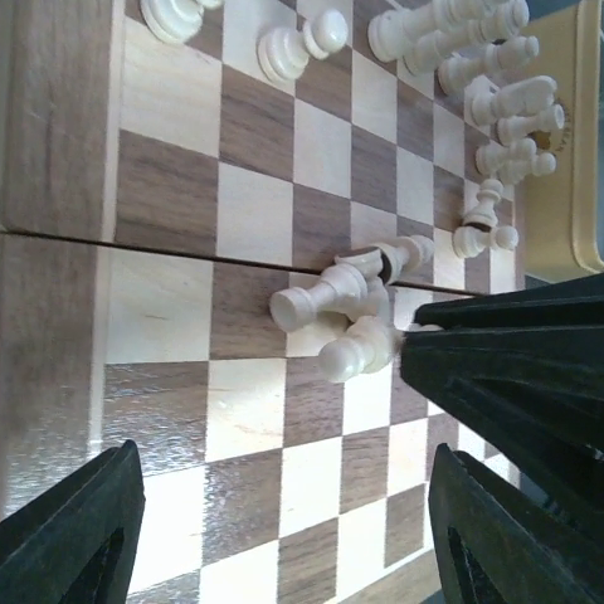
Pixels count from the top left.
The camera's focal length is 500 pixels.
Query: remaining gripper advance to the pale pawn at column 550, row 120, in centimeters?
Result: approximately 20.8 centimeters
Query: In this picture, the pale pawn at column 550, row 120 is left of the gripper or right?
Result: right
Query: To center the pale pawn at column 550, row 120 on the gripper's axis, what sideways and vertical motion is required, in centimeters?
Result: right: 13.8 centimeters, then up: 4.8 centimeters
